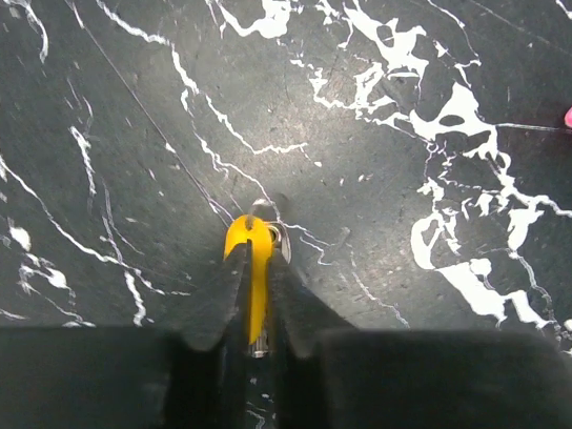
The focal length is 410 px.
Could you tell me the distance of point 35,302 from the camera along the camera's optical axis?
15.9 cm

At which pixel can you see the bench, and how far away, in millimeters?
(95, 76), 158 millimeters

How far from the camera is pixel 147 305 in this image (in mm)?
161

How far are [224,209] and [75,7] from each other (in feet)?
0.33

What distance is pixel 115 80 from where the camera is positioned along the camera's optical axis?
0.16 m

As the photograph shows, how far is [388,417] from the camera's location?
3.0cm

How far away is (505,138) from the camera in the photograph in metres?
0.17

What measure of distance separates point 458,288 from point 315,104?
92 millimetres

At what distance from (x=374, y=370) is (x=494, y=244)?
6.11 inches

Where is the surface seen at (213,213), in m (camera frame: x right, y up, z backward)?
(-0.028, 0.000, -0.162)

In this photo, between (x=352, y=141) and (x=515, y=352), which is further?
(x=352, y=141)

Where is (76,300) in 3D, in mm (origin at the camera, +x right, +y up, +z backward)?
(-83, -34, -160)

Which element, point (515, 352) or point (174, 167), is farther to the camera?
point (174, 167)

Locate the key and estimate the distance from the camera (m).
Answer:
(249, 237), 0.150 m

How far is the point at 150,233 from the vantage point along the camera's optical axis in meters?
0.16

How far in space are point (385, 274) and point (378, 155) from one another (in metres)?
0.05

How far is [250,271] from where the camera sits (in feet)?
0.38

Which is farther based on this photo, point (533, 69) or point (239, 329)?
point (533, 69)

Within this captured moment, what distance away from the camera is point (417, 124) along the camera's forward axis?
0.17 m
